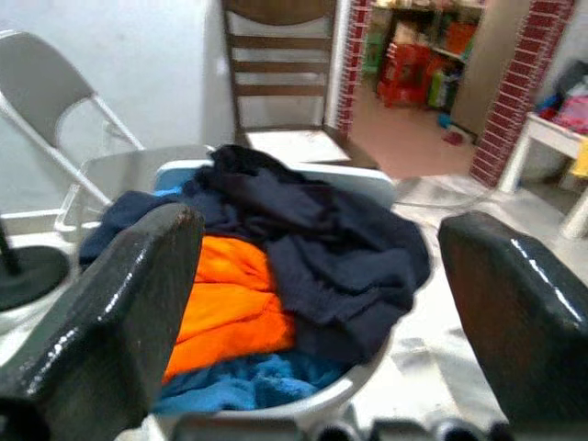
* **point <365, 190> depth value:** 58.4 cm
* **measured depth of point <386, 227>:** 51.0 cm
* **point <511, 313> depth (from camera):** 7.1 cm
* **point <543, 311> observed depth:** 6.3 cm
* **far object point <24, 355> vs point <251, 336>:** point <251, 336>
* **distance between point <24, 355> and point <543, 311>:** 8.2 cm
